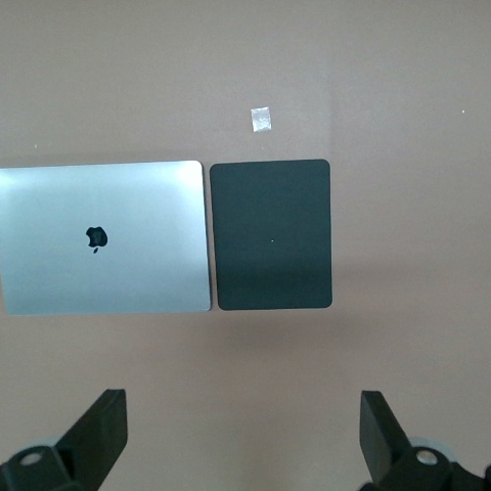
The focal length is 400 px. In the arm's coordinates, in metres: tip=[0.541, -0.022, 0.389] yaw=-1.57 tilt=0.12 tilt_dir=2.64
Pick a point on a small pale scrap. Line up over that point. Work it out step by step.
Small pale scrap: at (260, 115)
Spot straight below the gripper: (277, 241)
Offset right in the picture ≈ -0.020 m
Offset up in the picture ≈ 0.168 m
Picture right, in the arm's axes = (cos(yaw), sin(yaw)) = (cos(-1.57), sin(-1.57)) = (0.001, -1.000)
Picture up, in the arm's axes = (-sin(yaw), cos(yaw)) = (1.000, 0.001)
Move = offset right · picture right + offset up · picture up = -0.020 · (0.001, -1.000) + 0.168 · (1.000, 0.001) = (0.168, 0.020) m
Goal = tip + move = (0.541, -0.022) + (0.168, 0.020) = (0.709, -0.002) m
Length of the move = √(0.168² + 0.020²) = 0.169 m
Already lined up (within 0.02 m)? 0.169 ≥ 0.02, so no
